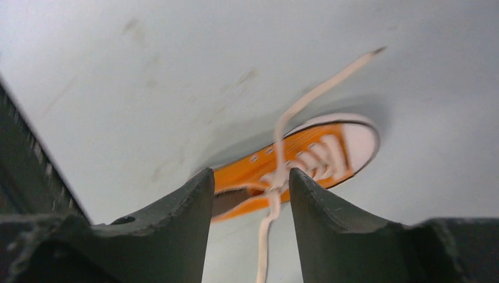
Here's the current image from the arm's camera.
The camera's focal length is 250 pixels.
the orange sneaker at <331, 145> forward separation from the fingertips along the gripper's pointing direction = 9.0 cm
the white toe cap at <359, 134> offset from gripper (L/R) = right: 12.3 cm
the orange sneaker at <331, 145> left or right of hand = right
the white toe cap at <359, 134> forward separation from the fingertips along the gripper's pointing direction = 10.9 cm
